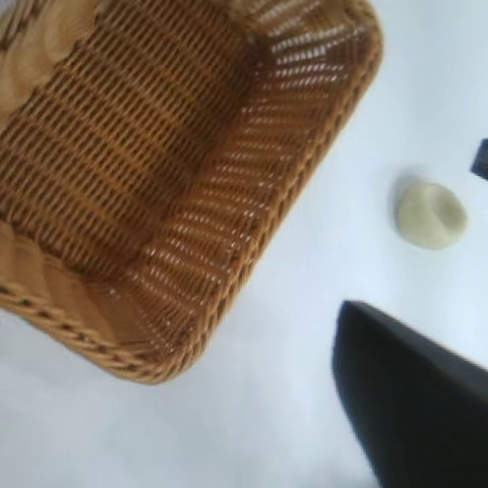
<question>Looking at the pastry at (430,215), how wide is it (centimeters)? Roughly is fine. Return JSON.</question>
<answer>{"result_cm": 6}</answer>
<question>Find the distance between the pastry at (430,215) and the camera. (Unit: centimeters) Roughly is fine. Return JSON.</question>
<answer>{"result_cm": 47}</answer>
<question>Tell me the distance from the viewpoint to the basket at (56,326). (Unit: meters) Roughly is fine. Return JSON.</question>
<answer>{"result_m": 0.25}</answer>
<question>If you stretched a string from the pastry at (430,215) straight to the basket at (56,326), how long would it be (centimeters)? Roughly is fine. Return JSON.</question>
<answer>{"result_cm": 37}</answer>
